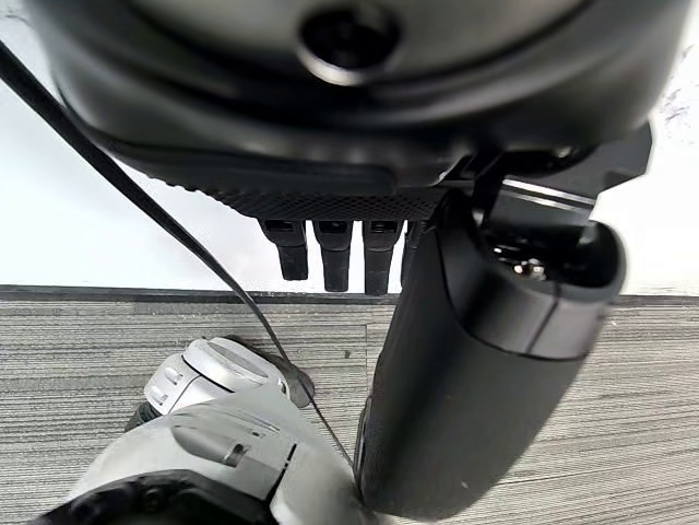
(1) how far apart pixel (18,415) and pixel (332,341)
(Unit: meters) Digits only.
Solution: 0.488
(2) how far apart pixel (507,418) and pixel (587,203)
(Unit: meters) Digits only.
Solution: 0.042
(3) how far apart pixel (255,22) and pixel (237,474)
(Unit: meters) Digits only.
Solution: 0.117
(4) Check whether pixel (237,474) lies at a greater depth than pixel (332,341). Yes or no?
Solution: No.
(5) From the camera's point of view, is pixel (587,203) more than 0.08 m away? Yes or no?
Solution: No.
